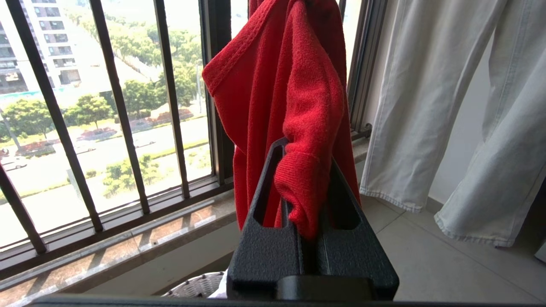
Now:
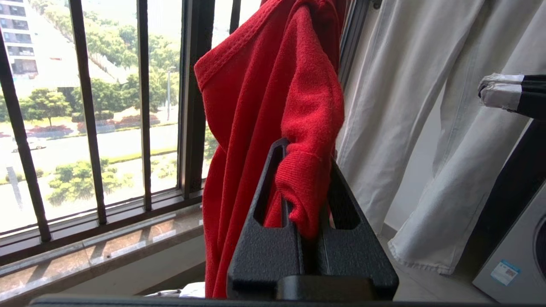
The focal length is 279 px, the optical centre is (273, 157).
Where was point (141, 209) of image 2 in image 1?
[180, 198]
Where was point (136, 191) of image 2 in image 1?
[174, 181]
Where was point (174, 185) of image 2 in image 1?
[209, 172]
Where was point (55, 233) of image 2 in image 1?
[106, 223]
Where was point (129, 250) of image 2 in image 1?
[173, 236]
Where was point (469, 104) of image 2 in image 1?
[525, 52]
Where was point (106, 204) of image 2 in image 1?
[147, 195]
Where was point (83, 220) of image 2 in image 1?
[129, 211]
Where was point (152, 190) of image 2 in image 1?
[189, 179]
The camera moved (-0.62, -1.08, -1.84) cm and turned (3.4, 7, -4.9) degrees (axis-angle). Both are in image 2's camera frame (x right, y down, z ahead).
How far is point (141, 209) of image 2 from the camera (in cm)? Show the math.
In image 1: (180, 198)
Lens distortion: small
With the camera's turn undone = (180, 198) rotated by (-3.4, -7, 4.9) degrees = (135, 208)
Parallax in x = 135 − 141 = -6 px, too small to triangulate
Depth by eye ≈ 87.9 cm
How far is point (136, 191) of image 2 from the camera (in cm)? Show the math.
In image 1: (174, 181)
Lens distortion: small
With the camera's turn undone = (174, 181) rotated by (-3.4, -7, 4.9) degrees = (130, 189)
Parallax in x = 130 − 136 = -6 px, too small to triangulate
Depth by eye ≈ 89.0 cm
